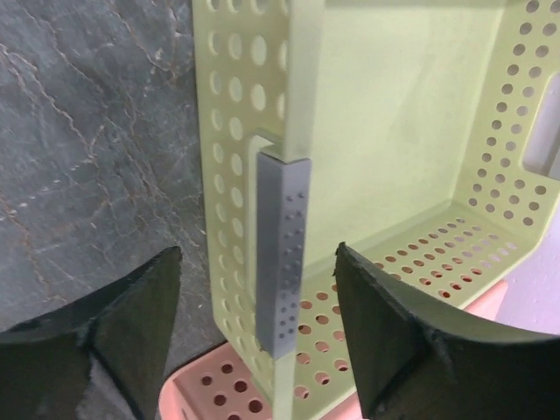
Checking the point at (345, 103) against the point at (52, 318), the farther from the camera turns out to be the point at (345, 103).
The point at (308, 166) lies at a distance from the point at (470, 298) of about 215 millimetres.
Seen from the camera, the point at (422, 120) lies at a depth of 292 millimetres.
Looking through the camera, the point at (308, 166) is about 111 millimetres away.
In this photo, of the point at (559, 132) and the point at (156, 354), the more distant one is the point at (559, 132).
The point at (470, 298) has a depth from the camera of 270 millimetres.
